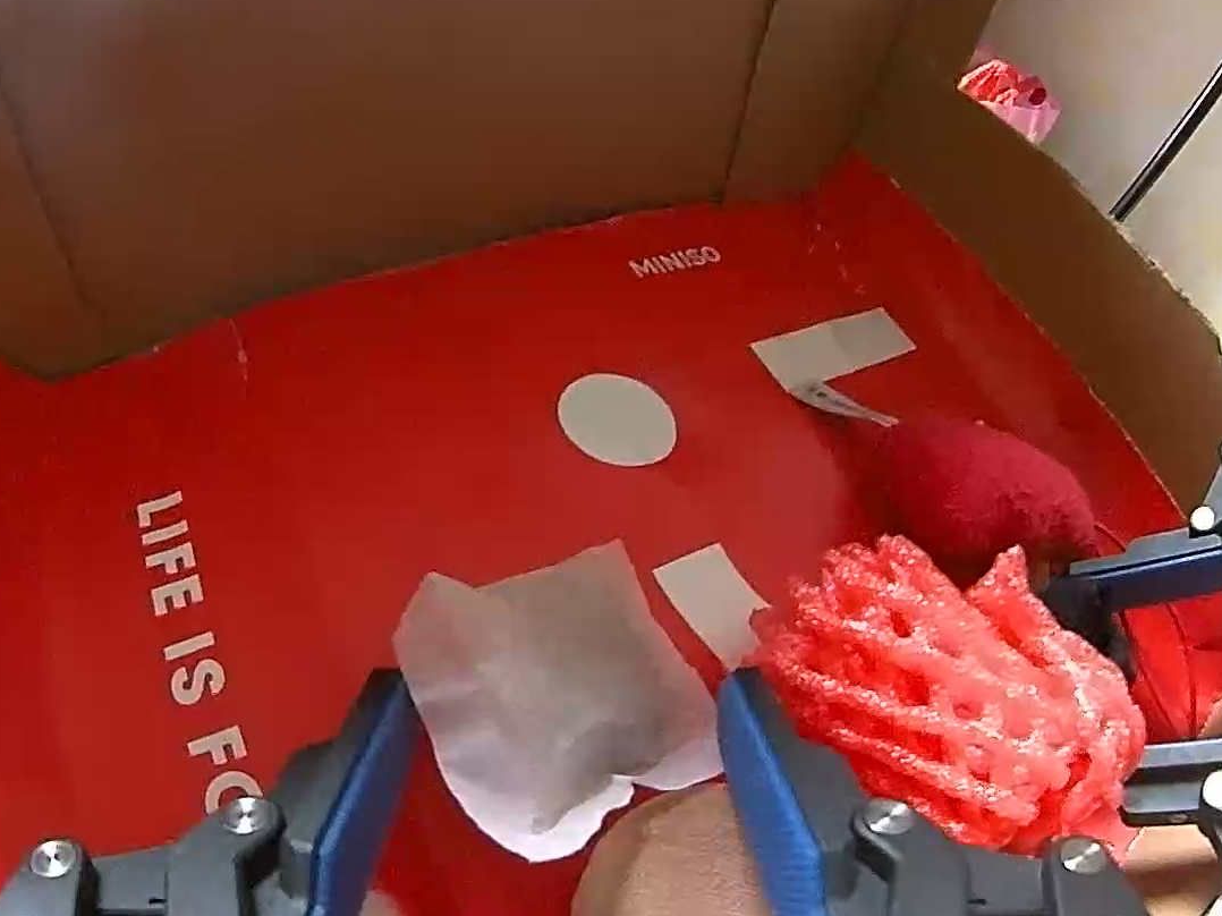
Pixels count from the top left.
On screen, is the red pompom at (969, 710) positioned down or up compared with the cardboard box at (415, 34)? Down
Give the horizontal direction the cardboard box at (415, 34) has to move in to be centred in the image. Right
To get the white tissue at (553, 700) onto the cardboard box at (415, 34), is the required image direction down or up? Up
If the fingers spread to 0.1 m, is the white tissue narrow enough for them? Yes
Direction check: does moving the red pompom to the white tissue mean going left or right in the image? Left
